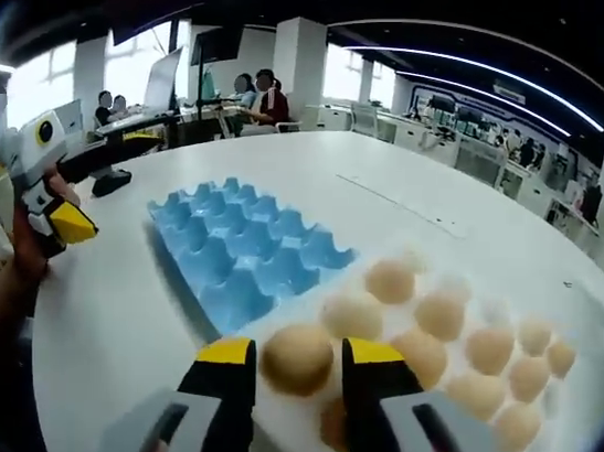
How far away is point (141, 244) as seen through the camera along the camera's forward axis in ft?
0.799

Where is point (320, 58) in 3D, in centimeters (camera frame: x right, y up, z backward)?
(37.2, 326.0, -366.5)

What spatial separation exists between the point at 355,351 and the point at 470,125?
5.814 metres

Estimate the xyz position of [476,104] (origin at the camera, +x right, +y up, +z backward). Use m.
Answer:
(4.606, 3.265, -4.213)

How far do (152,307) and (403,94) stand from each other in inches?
300.65

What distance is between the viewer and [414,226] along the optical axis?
34.0 centimetres

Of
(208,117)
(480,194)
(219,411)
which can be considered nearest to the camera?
(219,411)

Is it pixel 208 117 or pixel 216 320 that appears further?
pixel 208 117

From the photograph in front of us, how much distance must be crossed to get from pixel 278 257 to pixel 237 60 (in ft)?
16.468

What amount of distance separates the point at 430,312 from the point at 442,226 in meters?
0.260

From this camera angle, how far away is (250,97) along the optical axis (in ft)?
7.525

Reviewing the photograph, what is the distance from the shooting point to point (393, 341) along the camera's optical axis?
0.419ft

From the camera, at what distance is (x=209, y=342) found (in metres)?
0.154

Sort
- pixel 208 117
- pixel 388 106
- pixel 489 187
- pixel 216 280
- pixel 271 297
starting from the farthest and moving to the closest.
pixel 388 106, pixel 208 117, pixel 489 187, pixel 216 280, pixel 271 297

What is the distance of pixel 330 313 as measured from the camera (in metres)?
0.146

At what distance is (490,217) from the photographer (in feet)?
1.364

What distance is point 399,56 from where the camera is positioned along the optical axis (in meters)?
4.286

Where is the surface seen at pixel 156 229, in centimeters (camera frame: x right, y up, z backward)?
(-19.9, -0.4, -27.4)

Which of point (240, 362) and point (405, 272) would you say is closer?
point (240, 362)

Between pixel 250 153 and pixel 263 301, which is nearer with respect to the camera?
pixel 263 301

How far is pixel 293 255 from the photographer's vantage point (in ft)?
0.682

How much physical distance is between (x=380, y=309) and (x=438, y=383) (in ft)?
0.222

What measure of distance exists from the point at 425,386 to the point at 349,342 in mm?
61
